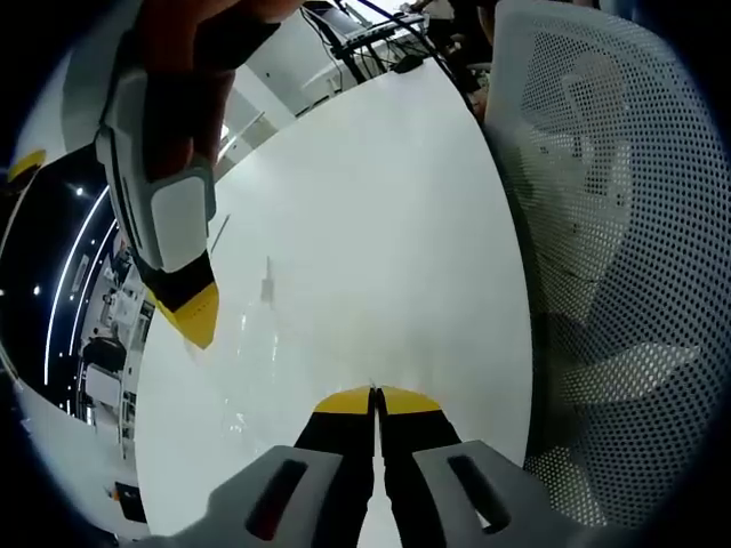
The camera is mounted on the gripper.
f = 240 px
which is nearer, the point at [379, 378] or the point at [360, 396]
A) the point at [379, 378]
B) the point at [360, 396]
B) the point at [360, 396]
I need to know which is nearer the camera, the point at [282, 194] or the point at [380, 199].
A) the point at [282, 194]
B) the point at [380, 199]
B) the point at [380, 199]
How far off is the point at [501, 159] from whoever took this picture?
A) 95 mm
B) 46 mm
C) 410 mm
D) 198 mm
D) 198 mm
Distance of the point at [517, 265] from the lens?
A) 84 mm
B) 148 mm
B) 148 mm
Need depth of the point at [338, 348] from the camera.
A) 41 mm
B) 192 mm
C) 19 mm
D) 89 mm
B) 192 mm
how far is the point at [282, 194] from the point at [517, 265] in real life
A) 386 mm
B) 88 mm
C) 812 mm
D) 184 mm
A) 386 mm
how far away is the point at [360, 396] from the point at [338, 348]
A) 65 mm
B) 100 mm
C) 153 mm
B) 100 mm
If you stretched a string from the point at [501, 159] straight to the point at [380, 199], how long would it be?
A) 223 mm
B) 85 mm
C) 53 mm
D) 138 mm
D) 138 mm
